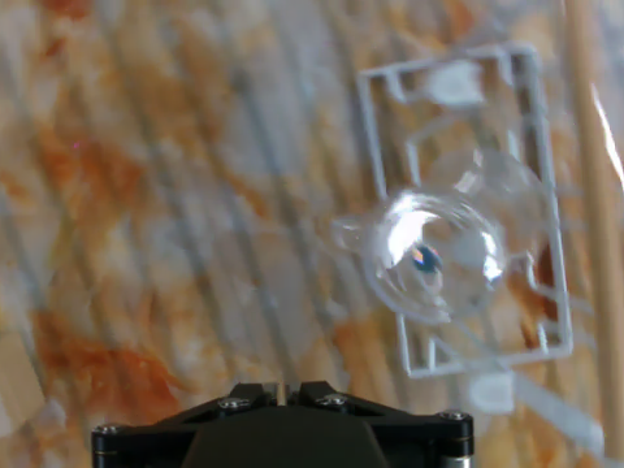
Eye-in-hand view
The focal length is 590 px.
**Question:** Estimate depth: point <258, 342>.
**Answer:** The camera is 18.2 in from point <258, 342>.

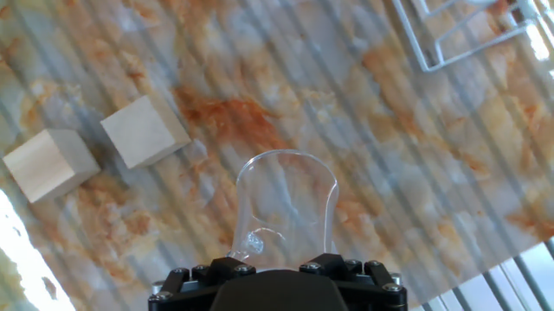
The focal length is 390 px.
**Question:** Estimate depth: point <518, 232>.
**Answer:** The camera is 18.4 in from point <518, 232>.

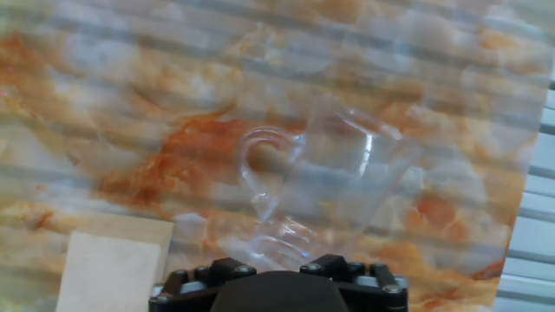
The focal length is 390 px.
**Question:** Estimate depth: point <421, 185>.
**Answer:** The camera is 13.9 in from point <421, 185>.

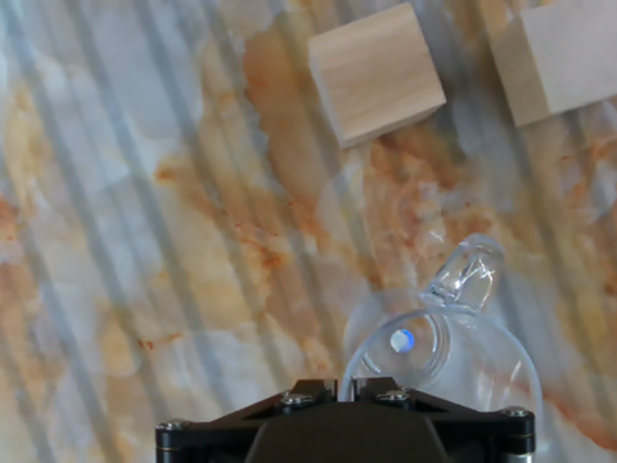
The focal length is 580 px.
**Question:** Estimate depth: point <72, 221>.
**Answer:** The camera is 15.3 in from point <72, 221>.

